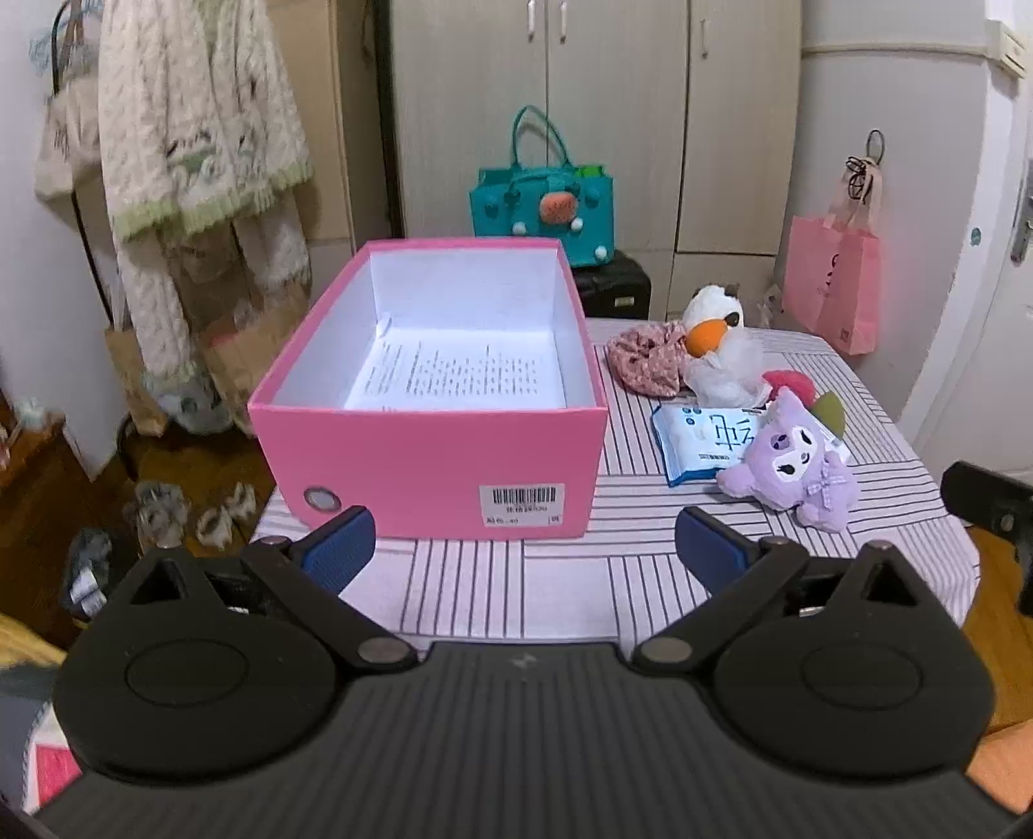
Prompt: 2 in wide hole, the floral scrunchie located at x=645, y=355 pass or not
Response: No.

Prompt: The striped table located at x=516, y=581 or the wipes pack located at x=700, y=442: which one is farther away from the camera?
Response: wipes pack

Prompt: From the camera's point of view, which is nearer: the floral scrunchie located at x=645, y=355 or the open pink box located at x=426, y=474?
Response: open pink box

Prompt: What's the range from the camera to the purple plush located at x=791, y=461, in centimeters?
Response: 31.2

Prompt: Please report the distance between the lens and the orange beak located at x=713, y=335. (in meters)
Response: 0.439

